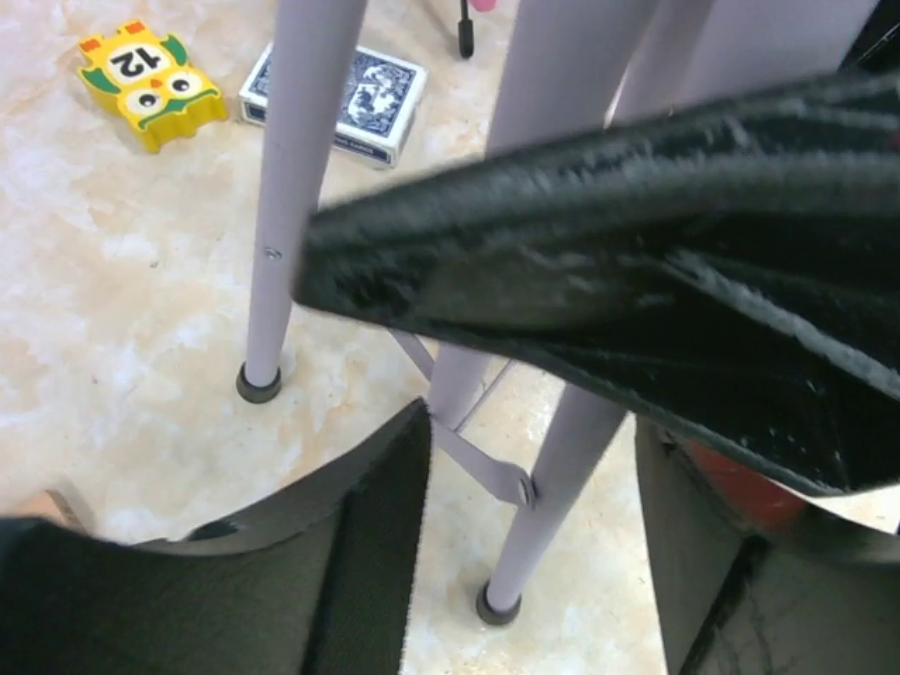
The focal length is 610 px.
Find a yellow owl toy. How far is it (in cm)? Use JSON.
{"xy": [141, 78], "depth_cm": 32.3}
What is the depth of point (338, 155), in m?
0.35
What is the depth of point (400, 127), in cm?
34.8
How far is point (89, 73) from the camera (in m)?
0.32
